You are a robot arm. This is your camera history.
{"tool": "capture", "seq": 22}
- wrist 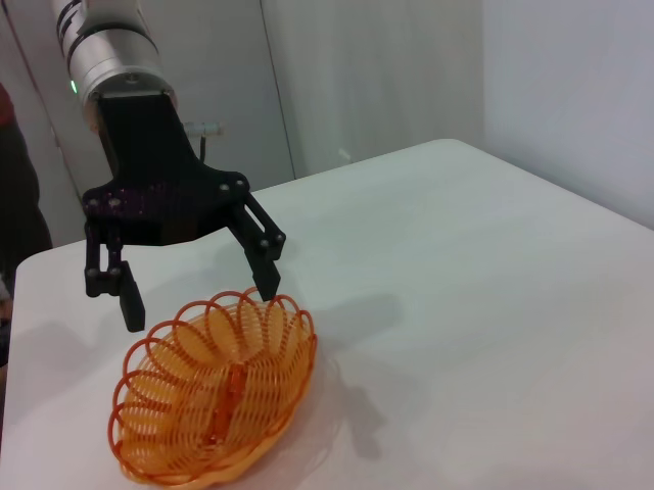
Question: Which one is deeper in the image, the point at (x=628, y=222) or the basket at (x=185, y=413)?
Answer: Of the two, the basket at (x=185, y=413) and the point at (x=628, y=222), the farther is the point at (x=628, y=222).

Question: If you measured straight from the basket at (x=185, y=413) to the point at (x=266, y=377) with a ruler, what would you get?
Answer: The straight-line distance between the basket at (x=185, y=413) and the point at (x=266, y=377) is 6.1 cm.

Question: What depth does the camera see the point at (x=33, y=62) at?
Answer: The point at (x=33, y=62) has a depth from the camera of 172.7 cm.

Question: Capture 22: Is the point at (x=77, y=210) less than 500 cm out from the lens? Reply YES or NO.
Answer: YES

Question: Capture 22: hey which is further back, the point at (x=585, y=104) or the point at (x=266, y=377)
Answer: Of the point at (x=585, y=104) and the point at (x=266, y=377), the one with the larger depth is the point at (x=585, y=104).

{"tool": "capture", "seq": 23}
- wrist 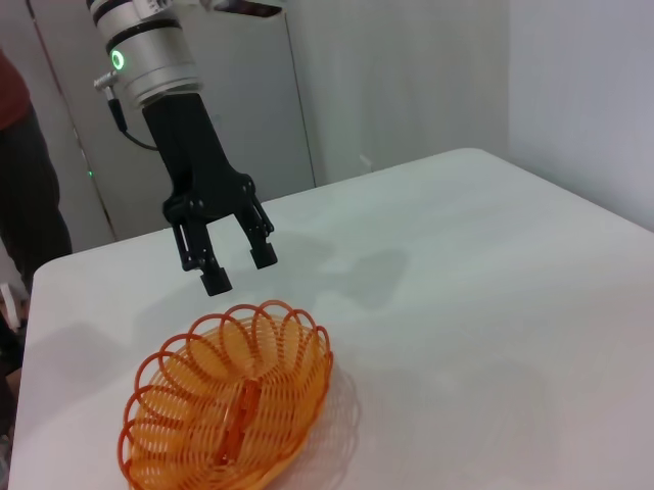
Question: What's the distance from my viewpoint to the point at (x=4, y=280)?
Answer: The point at (x=4, y=280) is at a depth of 220.2 cm.

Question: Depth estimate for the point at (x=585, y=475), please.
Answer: The point at (x=585, y=475) is at a depth of 39.4 cm.

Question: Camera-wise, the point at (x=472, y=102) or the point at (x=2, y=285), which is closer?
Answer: Weighing the point at (x=472, y=102) against the point at (x=2, y=285) for camera distance, the nearer is the point at (x=472, y=102).

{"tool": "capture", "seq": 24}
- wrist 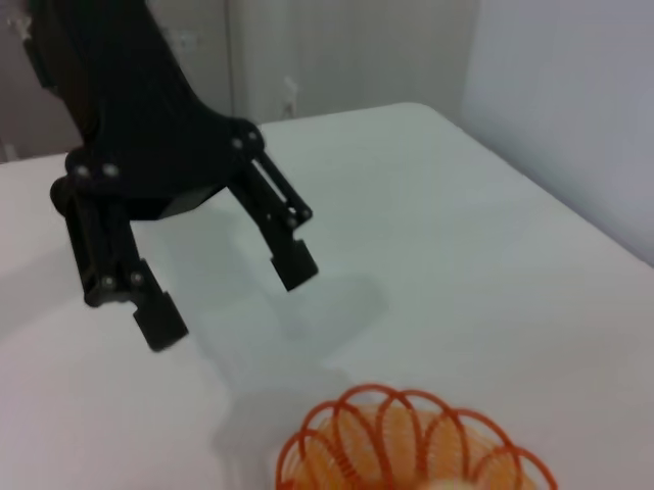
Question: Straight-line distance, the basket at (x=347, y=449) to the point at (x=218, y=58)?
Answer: Taking depth into account, the basket at (x=347, y=449) and the point at (x=218, y=58) are 188.5 cm apart.

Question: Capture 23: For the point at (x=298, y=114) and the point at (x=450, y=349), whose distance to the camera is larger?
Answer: Of the point at (x=298, y=114) and the point at (x=450, y=349), the one farther from the camera is the point at (x=298, y=114).

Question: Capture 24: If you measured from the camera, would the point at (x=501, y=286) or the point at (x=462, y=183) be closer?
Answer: Looking at the point at (x=501, y=286) and the point at (x=462, y=183), what sits nearer the lens is the point at (x=501, y=286).

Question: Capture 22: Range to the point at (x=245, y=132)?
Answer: The point at (x=245, y=132) sits 212.6 cm from the camera.

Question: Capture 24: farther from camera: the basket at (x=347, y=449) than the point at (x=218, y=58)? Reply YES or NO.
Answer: NO

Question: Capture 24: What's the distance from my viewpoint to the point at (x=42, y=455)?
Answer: The camera sees the point at (x=42, y=455) at a depth of 36.1 cm.

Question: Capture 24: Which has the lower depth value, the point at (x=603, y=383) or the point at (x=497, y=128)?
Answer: Between the point at (x=603, y=383) and the point at (x=497, y=128), the one that comes first in depth is the point at (x=603, y=383).

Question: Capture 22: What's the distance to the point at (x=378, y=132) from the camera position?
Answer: The camera sees the point at (x=378, y=132) at a depth of 145.2 cm.

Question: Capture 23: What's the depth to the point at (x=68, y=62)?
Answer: Measured from the camera, the point at (x=68, y=62) is 175.1 cm away.

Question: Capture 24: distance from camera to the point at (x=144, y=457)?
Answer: Along the camera's viewing axis, the point at (x=144, y=457) is 36.3 cm out.

